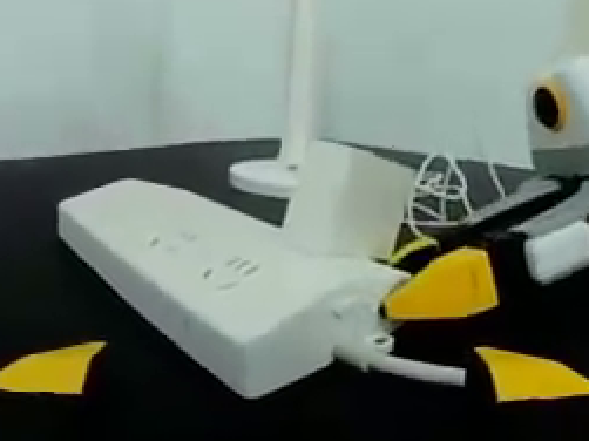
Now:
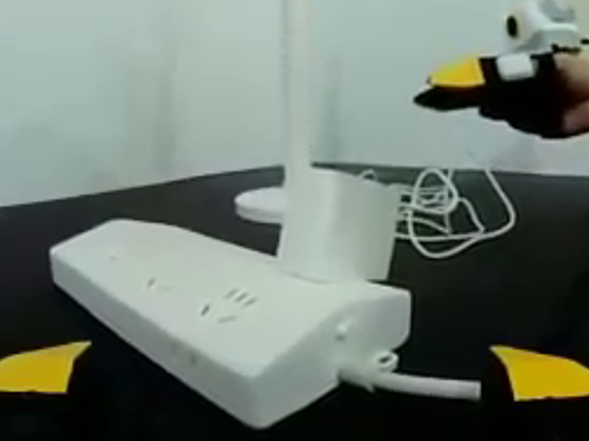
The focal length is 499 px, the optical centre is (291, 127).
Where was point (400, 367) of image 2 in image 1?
[395, 349]
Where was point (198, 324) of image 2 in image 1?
[197, 289]
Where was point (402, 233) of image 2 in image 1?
[405, 217]
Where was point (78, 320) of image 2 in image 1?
[79, 274]
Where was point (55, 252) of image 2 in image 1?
[63, 206]
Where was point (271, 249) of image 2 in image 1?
[276, 221]
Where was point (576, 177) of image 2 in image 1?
hidden
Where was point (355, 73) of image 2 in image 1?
[356, 52]
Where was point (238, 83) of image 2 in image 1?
[239, 52]
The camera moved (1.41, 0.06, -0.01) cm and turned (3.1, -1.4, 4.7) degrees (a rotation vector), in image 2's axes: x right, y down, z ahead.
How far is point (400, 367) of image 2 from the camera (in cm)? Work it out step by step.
Same point in image 1: (395, 349)
Lens distortion: too large to triangulate
Depth by eye ≈ 20.0 cm
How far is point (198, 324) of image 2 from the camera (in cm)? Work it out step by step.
Same point in image 1: (197, 289)
Lens distortion: too large to triangulate
Depth by eye ≈ 19.0 cm
